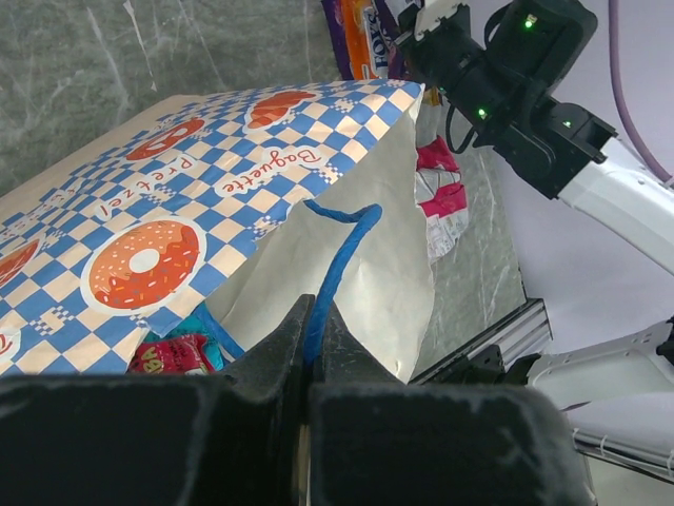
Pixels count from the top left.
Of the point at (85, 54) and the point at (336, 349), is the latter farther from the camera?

Nope.

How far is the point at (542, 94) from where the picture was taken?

360 mm.

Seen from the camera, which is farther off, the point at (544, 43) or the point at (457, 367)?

The point at (457, 367).

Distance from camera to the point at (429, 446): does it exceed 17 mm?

Yep.

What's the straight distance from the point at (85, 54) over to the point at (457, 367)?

648 mm.

